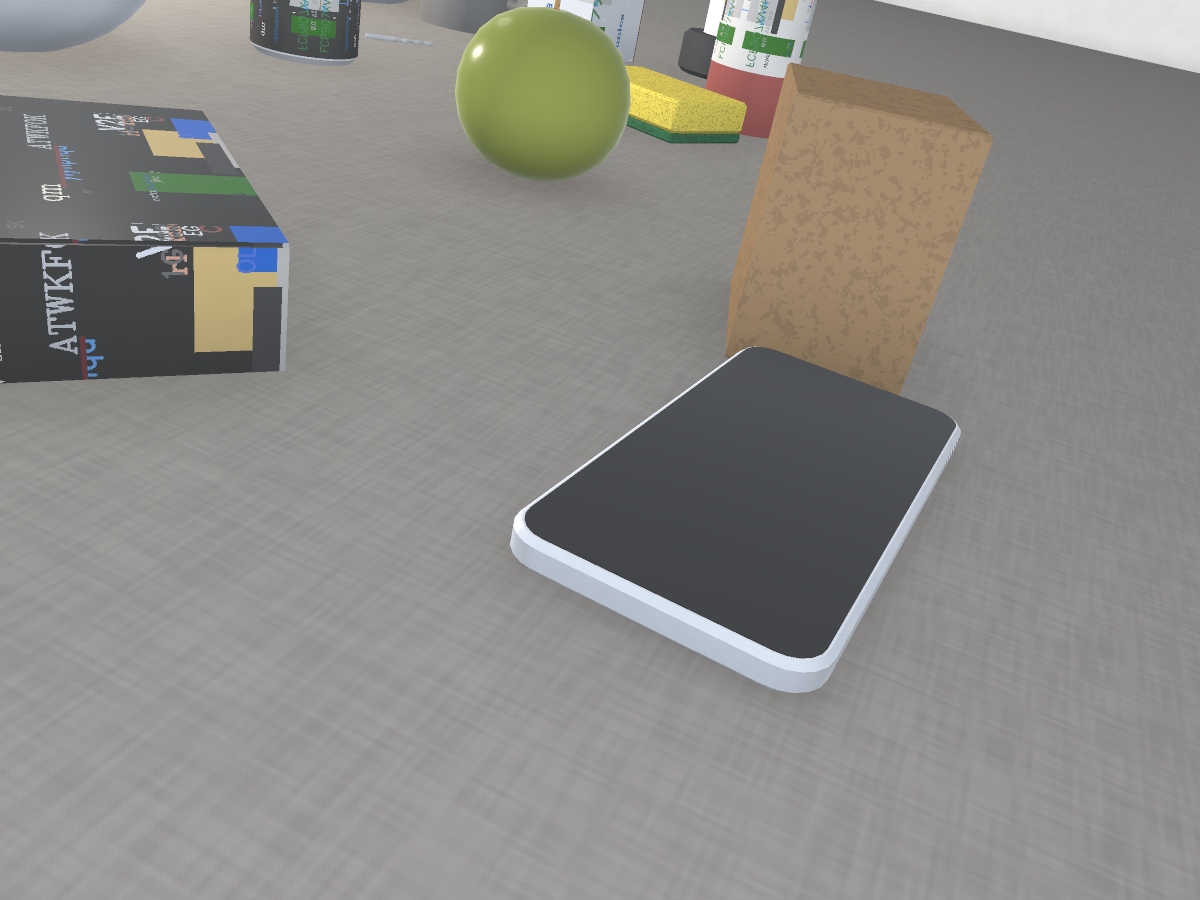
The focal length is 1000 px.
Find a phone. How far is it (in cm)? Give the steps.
Position in the image: (747, 514)
Edge pixels: (624, 435), (889, 567)
Apparent span = sqrt((889 - 624)^2 + (567 - 435)^2) = 296 px
True span ≈ 6.9 cm
Distance from the camera = focal length * true span / apparent span = 1000 * 6.9 / 296 = 23.3 cm
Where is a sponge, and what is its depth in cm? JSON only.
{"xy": [681, 110], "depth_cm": 60.0}
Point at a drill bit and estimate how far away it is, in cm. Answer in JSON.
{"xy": [396, 39], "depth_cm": 74.8}
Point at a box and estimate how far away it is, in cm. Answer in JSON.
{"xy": [853, 223], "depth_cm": 29.7}
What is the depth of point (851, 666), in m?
0.195
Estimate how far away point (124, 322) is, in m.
0.233
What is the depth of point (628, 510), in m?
0.214
